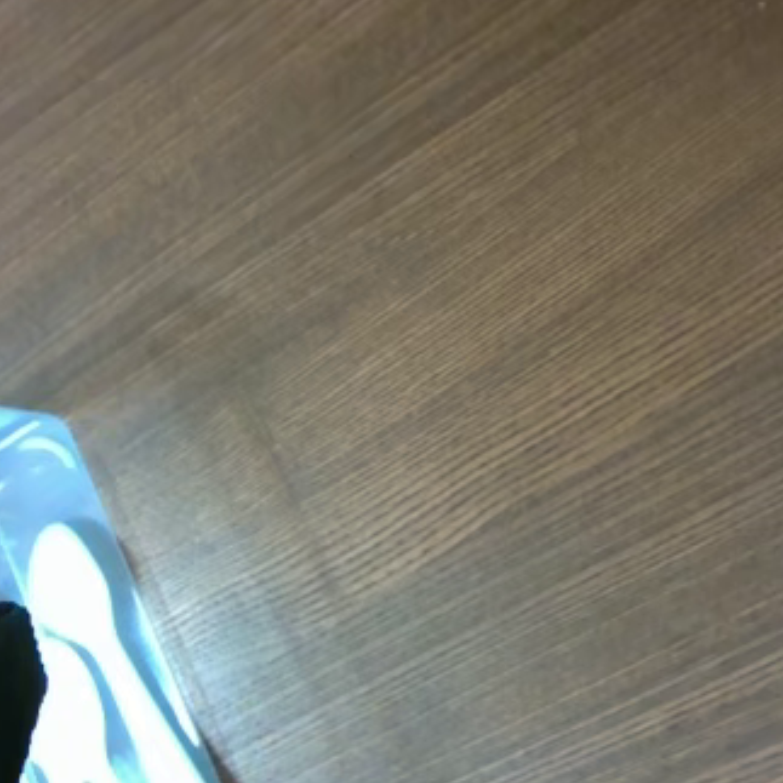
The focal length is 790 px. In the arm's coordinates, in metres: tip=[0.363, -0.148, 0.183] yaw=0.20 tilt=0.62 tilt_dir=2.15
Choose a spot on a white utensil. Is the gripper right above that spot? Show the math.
White utensil: pixel (69, 595)
Where the gripper would land: (561, 532)
Gap right in the image ≈ -0.202 m
Gap up in the image ≈ -0.031 m
Image right, in the arm's axes = (cos(yaw), sin(yaw)) = (cos(0.20), sin(0.20)) = (0.980, 0.199)
Image up, in the arm's axes = (-sin(yaw), cos(yaw)) = (-0.199, 0.980)
Move = gap right * image right + gap up * image up = -0.202 * (0.980, 0.199) + (-0.031) * (-0.199, 0.980) = (-0.192, -0.071) m
Goal = tip + move = (0.363, -0.148) + (-0.192, -0.071) = (0.171, -0.219) m
Length of the move = sqrt((-0.192)^2 + (-0.071)^2) = 0.205 m
Lined up (within 0.02 m)? 0.205 >= 0.02, so no
